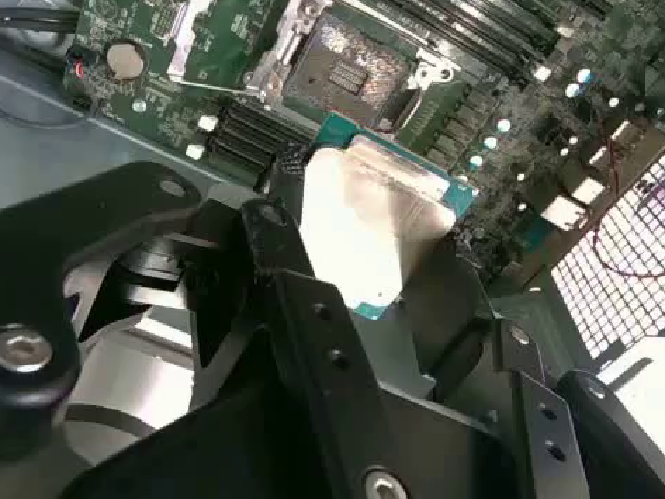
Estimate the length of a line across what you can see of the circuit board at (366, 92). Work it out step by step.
Actual size ≈ 33.0 cm
Opposite edges: (69, 92), (644, 92)
Size in the image = 644 − 69 = 575 px
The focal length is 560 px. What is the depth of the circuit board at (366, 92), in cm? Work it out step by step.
Distance from the camera = focal length × actual size ÷ size in the image = 560 × 33.0 ÷ 575 = 32.1 cm
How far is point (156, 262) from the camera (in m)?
0.103
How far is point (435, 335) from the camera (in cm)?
13.6
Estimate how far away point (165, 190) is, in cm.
10.1
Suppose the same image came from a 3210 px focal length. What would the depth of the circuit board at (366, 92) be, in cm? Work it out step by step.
Distance from the camera = focal length × actual size ÷ size in the image = 3210 × 33.0 ÷ 575 = 184.2 cm
